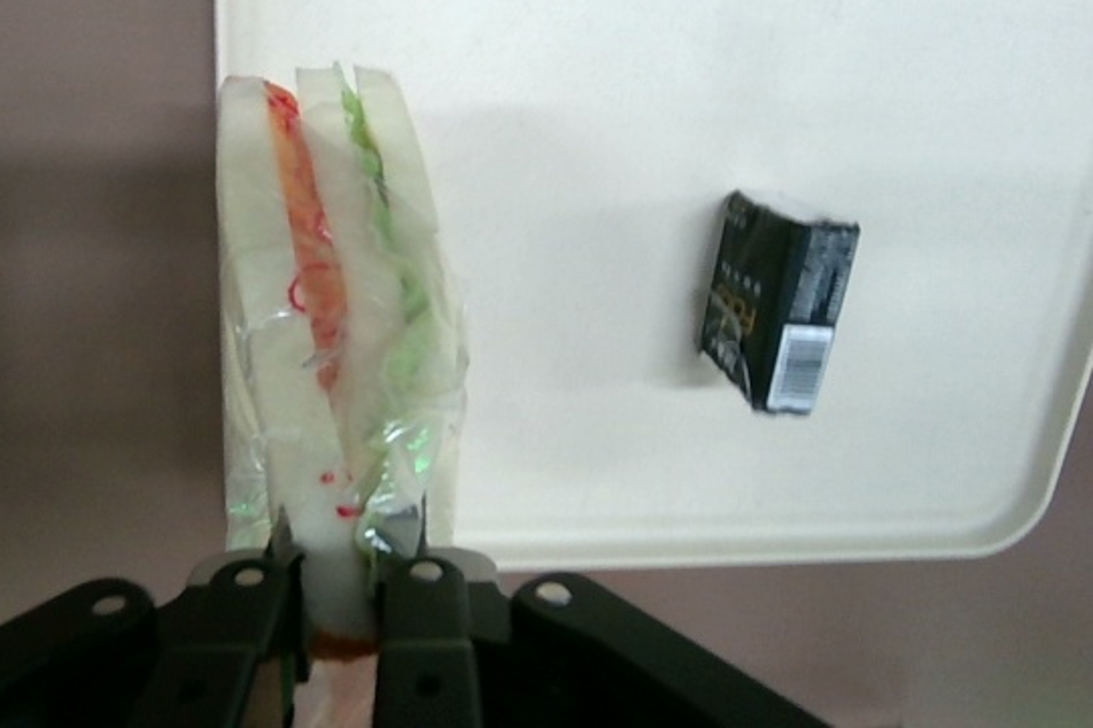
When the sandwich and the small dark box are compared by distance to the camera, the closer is the sandwich.
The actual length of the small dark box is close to 7.3 cm.
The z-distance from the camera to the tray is 30.0 cm.
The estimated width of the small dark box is 5.1 cm.
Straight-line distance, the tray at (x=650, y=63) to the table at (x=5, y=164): 24.4 cm.
